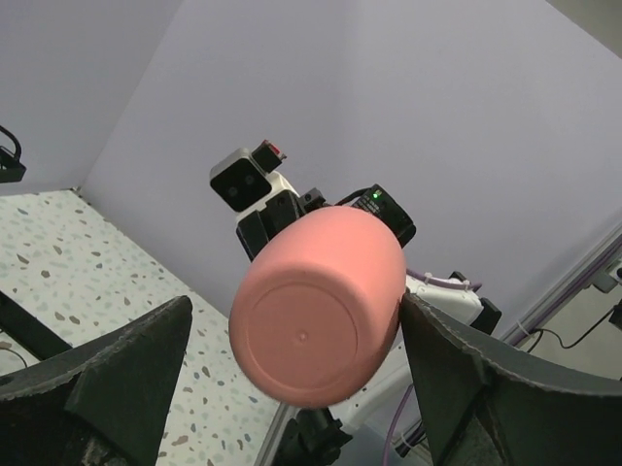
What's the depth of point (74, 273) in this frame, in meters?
Depth: 0.714m.
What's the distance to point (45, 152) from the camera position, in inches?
Estimated at 31.2in.
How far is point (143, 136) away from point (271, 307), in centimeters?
Best guess: 94.1cm.
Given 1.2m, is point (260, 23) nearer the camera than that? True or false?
true
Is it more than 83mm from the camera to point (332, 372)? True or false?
true
